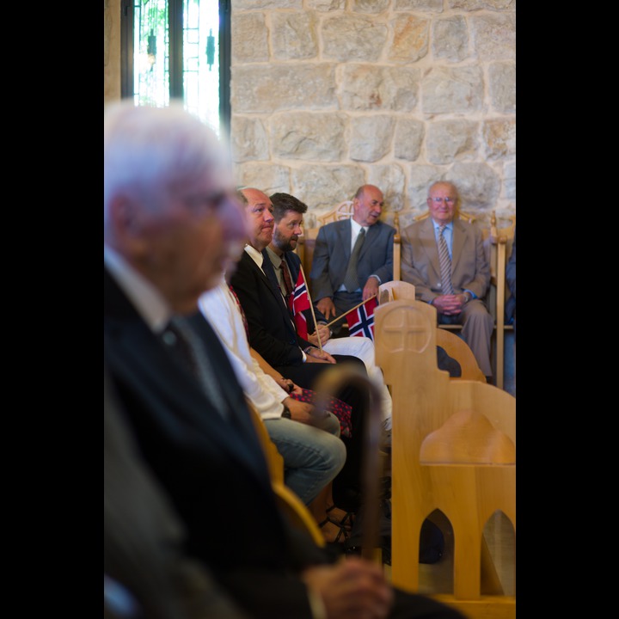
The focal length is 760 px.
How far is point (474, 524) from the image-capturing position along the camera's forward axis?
1981 millimetres

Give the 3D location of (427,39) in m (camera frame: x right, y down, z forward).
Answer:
(0.81, -1.86, 5.27)

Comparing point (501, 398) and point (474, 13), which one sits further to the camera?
point (474, 13)

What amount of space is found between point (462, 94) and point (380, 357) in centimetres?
380

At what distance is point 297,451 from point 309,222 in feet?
11.7

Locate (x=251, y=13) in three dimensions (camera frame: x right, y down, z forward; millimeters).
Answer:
(-402, -2051, 5297)

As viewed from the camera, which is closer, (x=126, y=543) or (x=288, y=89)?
(x=126, y=543)

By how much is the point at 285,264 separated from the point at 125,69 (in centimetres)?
224

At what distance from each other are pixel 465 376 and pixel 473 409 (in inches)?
38.4

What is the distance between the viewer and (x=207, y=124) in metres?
0.98

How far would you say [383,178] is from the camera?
5.44 m

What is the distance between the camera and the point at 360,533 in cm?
242

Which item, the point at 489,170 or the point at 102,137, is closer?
the point at 102,137

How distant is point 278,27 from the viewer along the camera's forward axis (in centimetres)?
532

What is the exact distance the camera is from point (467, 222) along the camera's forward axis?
17.0ft

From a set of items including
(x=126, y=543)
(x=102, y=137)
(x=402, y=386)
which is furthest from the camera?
(x=402, y=386)

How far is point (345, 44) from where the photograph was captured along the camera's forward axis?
5.30 m

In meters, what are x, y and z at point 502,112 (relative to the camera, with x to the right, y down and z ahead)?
(1.33, -1.36, 5.28)

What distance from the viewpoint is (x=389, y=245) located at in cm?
506

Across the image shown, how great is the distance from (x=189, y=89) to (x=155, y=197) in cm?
480

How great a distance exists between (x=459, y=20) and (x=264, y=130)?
153cm

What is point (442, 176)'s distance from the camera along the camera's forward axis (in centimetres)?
539

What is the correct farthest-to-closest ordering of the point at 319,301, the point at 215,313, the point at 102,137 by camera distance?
the point at 319,301
the point at 215,313
the point at 102,137
